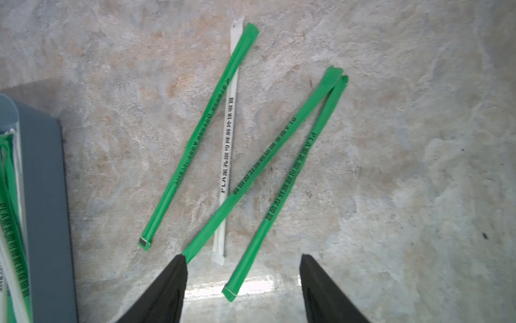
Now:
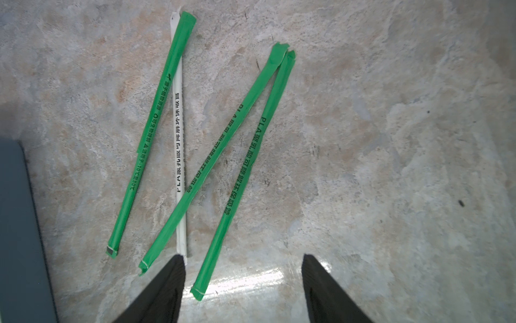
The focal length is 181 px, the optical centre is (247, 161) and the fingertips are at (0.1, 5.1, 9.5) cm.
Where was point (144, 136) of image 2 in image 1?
[195, 134]
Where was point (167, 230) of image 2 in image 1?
[209, 229]
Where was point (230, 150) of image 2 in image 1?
[276, 159]
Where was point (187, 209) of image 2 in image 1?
[230, 210]
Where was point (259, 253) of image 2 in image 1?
[294, 261]
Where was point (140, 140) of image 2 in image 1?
[189, 137]
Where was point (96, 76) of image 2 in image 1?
[148, 68]
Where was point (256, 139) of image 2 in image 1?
[305, 152]
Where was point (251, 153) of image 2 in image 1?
[298, 165]
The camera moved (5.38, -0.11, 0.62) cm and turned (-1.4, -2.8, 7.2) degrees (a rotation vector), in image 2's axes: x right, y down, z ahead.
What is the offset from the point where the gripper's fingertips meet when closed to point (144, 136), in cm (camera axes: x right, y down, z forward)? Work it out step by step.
Match in image 1: (195, 134)
Lens distortion: small
Without the rotation = (195, 134) rotated by (1.4, 2.8, -7.2) degrees = (201, 136)
Parallax in x = 201 - 144 = 57 px
Pixels from centre = 201 - 247 = -46 px
Depth = (focal length * move right - pixels from centre * move ahead) / parallax = (181 * 5.38 - (-46) * 0.62) / 57 = (973.78 - (-28.52)) / 57 = 1002.3 / 57 = 17.6 cm
Right of the camera: about -9.9 cm
Down from the camera: about -2.2 cm
From the fingertips = (right, down, depth) - fingertips = (-9.9, -2.2, 17.6) - (0.1, 5.1, 9.5) = (-10.0, -7.3, 8.1) cm
Between the fingers? no
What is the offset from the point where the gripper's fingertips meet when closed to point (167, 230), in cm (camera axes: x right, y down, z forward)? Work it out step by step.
Match in image 1: (209, 229)
Lens distortion: small
Without the rotation = (209, 229) rotated by (1.4, 2.8, -7.2) degrees = (227, 227)
Parallax in x = 227 - 167 = 60 px
Pixels from centre = 227 - 247 = -20 px
Depth = (focal length * move right - pixels from centre * move ahead) / parallax = (181 * 5.38 - (-20) * 0.62) / 60 = (973.78 - (-12.4)) / 60 = 986.18 / 60 = 16.4 cm
Right of the camera: about -7.2 cm
Down from the camera: about 5.8 cm
From the fingertips = (right, down, depth) - fingertips = (-7.2, 5.8, 16.4) - (0.1, 5.1, 9.5) = (-7.3, 0.7, 6.9) cm
Between the fingers? no
